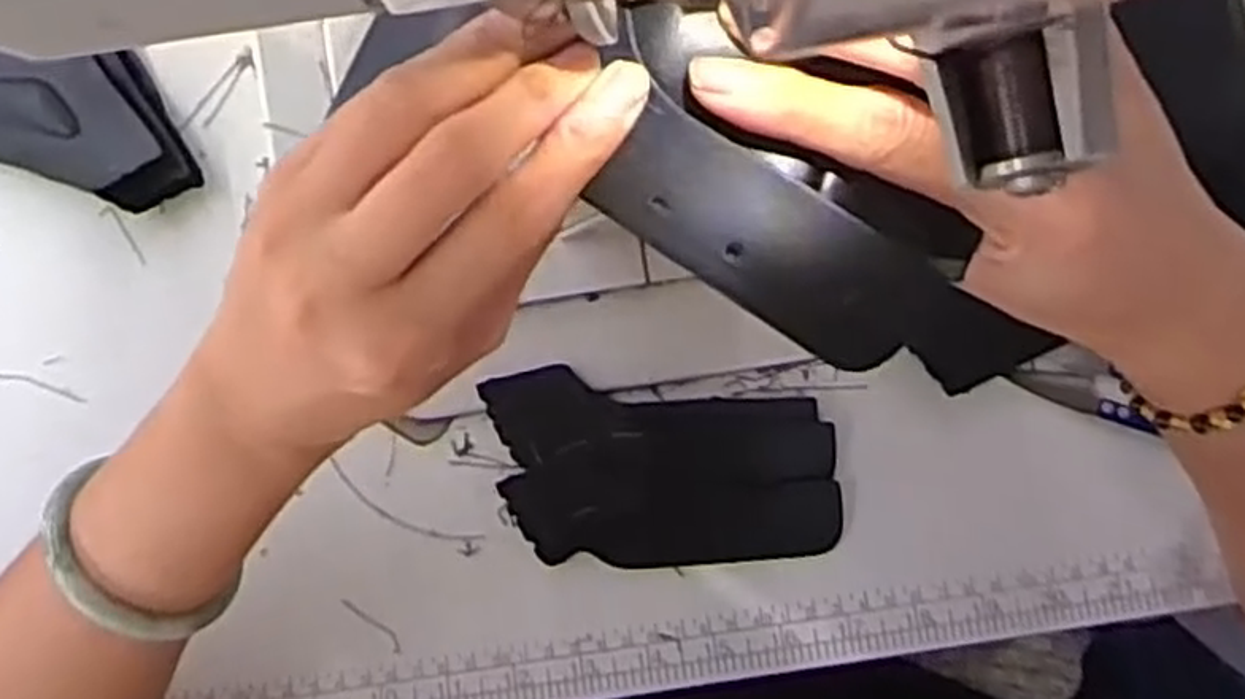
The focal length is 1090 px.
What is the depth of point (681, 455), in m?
0.414
